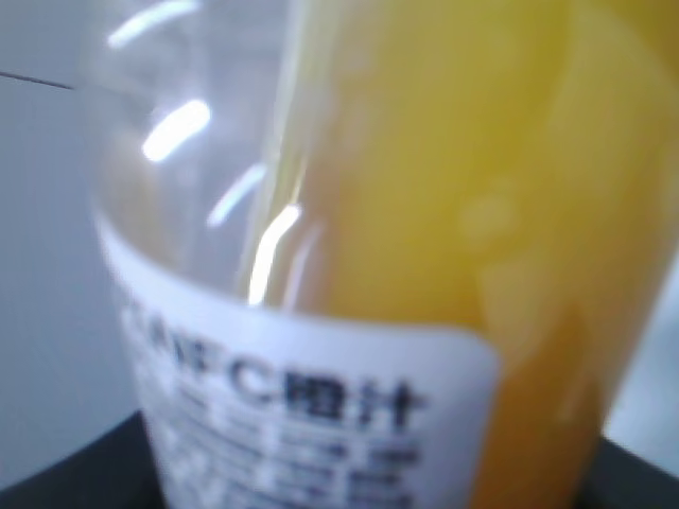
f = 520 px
Query: quick q: pixel x=23, y=440 farther from cam than pixel x=644, y=401? True or false?
Result: True
Query: From this vantage point, how far off is pixel x=71, y=195? Use cm.
Result: The camera is 43.8 centimetres from pixel x=71, y=195.
Query: Report the depth value at pixel x=35, y=127. Use cm.
Result: Somewhere near 45.2 centimetres.
Query: Guess how far pixel x=42, y=313 is from the lens. Use cm.
Result: Pixel x=42, y=313 sits about 40.4 centimetres away.
Query: How far does the camera sit from pixel x=38, y=452? Use cm.
Result: Close to 37.1 centimetres.
Query: Is pixel x=108, y=400 at less than 80 centimetres from the camera? True or false?
Result: True
